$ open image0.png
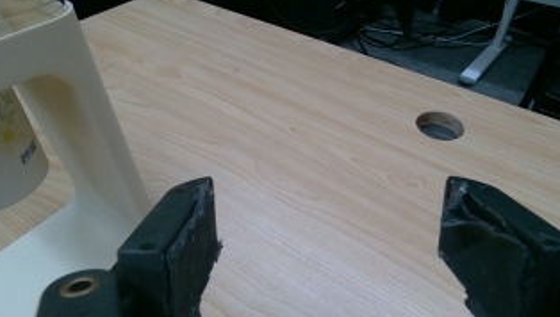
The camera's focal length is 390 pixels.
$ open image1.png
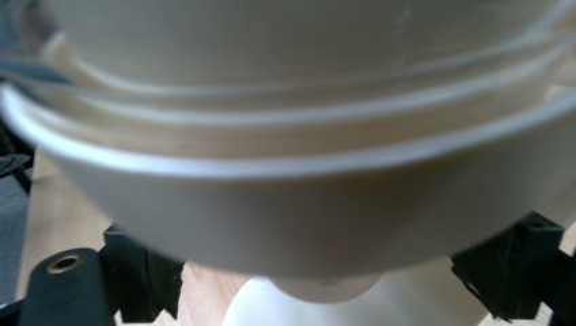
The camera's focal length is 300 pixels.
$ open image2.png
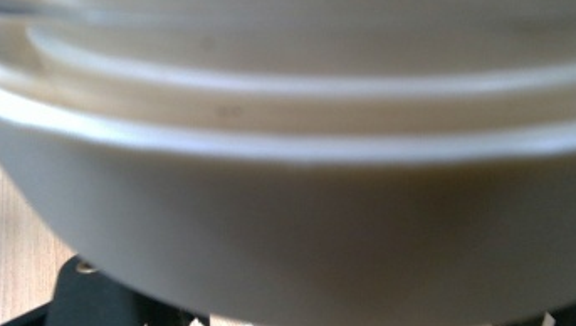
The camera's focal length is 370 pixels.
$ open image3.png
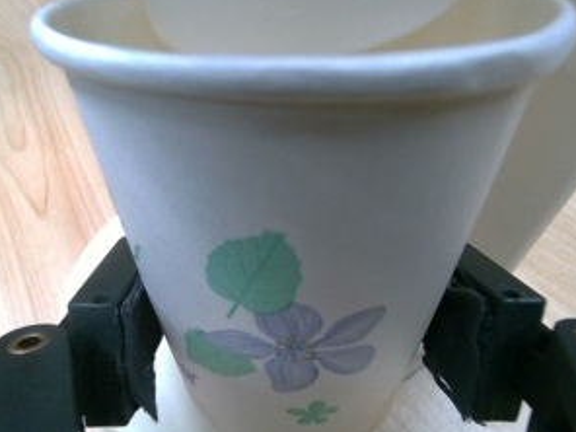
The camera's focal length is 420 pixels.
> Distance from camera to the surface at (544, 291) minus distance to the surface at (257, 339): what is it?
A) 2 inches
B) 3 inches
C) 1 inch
B
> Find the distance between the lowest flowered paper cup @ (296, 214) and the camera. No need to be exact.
2 inches
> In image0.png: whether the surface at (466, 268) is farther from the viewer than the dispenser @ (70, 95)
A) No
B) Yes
A
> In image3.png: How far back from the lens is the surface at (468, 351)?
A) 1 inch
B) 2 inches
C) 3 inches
C
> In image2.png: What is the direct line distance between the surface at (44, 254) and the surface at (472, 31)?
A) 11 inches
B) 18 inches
A
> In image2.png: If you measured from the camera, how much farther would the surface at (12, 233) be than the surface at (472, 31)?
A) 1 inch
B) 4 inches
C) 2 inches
B
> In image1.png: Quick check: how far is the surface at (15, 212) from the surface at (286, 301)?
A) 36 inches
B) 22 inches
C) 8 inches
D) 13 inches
D
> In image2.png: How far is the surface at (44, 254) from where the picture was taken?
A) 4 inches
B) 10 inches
B
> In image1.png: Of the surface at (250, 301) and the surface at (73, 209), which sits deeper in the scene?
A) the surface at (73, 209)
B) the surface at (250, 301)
A
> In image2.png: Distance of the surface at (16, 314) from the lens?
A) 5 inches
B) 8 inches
B
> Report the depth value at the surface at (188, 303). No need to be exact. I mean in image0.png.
3 inches
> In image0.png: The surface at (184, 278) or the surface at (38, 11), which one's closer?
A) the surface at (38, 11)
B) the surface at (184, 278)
B
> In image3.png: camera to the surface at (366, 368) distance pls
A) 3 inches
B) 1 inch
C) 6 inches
A
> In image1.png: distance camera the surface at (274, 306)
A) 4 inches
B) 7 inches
B
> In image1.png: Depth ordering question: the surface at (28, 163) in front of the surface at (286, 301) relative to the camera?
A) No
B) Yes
A
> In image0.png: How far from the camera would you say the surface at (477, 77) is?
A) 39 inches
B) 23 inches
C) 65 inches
C
